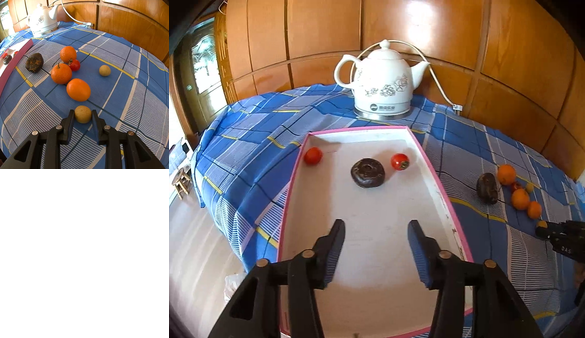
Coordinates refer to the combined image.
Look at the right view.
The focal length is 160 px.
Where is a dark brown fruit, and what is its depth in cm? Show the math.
Location: (368, 172)
Edge pixels: (354, 180), (383, 166)
Apparent size = sqrt((383 - 354)^2 + (180 - 166)^2) = 32 px
Actual size ≈ 4.3 cm
Depth = focal length * actual size / apparent size = 160 * 4.3 / 32 = 21.5 cm
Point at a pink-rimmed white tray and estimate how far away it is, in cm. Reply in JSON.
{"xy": [416, 186], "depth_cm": 22.1}
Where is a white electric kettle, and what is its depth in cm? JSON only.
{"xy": [382, 83], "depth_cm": 29.7}
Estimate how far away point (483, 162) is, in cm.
27.9
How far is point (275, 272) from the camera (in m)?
0.061
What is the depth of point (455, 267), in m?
0.063
